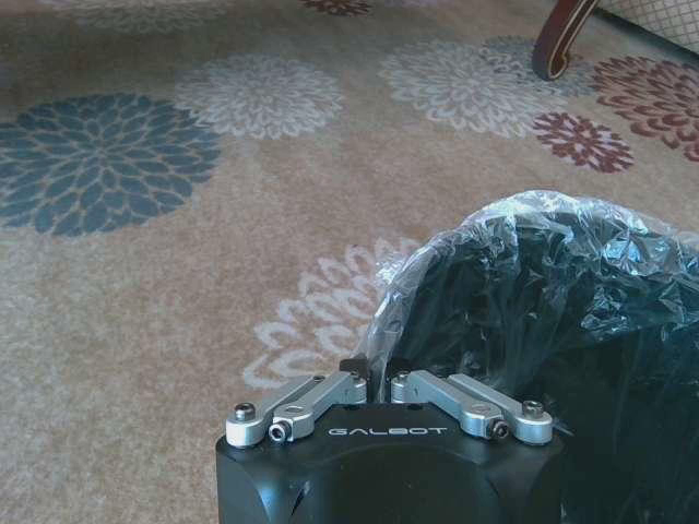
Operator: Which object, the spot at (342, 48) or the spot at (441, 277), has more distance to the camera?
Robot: spot at (342, 48)
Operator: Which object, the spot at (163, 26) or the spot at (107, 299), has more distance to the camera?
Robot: spot at (163, 26)
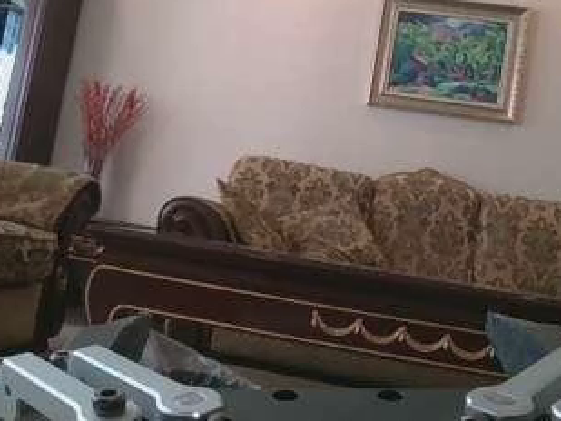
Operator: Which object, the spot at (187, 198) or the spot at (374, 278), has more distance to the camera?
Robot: spot at (187, 198)
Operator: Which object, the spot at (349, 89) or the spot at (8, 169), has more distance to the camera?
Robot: spot at (349, 89)
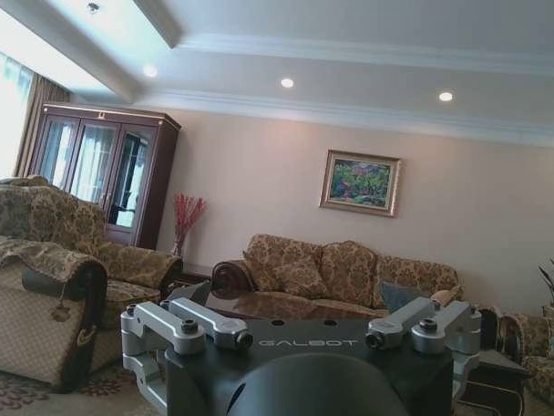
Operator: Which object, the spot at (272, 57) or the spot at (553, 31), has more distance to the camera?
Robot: spot at (272, 57)
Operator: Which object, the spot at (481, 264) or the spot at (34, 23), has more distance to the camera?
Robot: spot at (481, 264)
